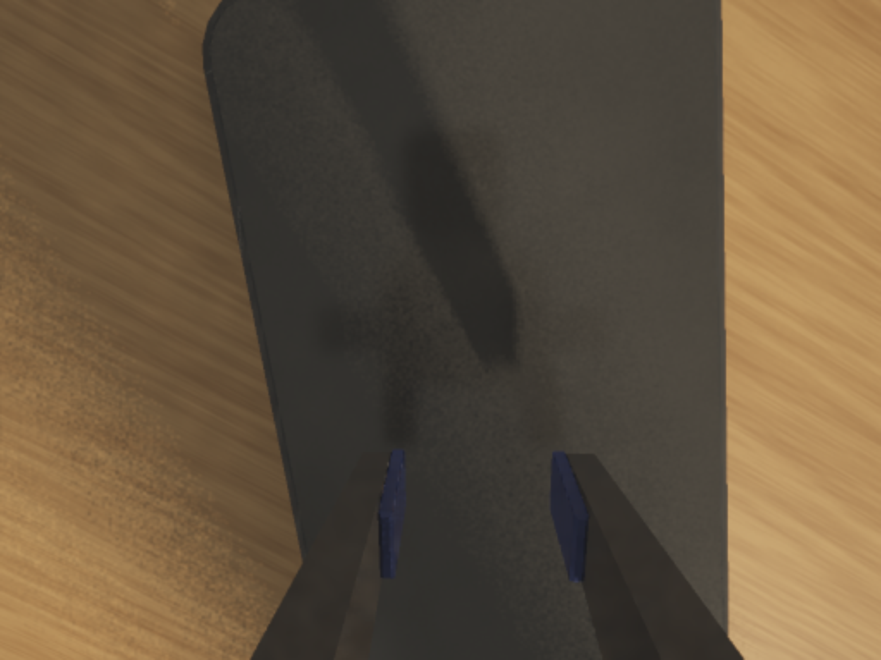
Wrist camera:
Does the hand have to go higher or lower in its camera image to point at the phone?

Up, toward the phone.

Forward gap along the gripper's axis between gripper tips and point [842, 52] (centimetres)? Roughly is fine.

Point [842, 52] is 2 centimetres ahead.

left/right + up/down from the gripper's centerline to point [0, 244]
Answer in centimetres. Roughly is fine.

Roughly 8 centimetres left and 3 centimetres up.

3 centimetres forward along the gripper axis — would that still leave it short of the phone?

No.

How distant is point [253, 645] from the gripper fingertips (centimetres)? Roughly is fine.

Point [253, 645] is 7 centimetres away.

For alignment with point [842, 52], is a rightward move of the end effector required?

Yes.

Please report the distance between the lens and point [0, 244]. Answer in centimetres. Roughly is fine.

I'd estimate 10 centimetres.

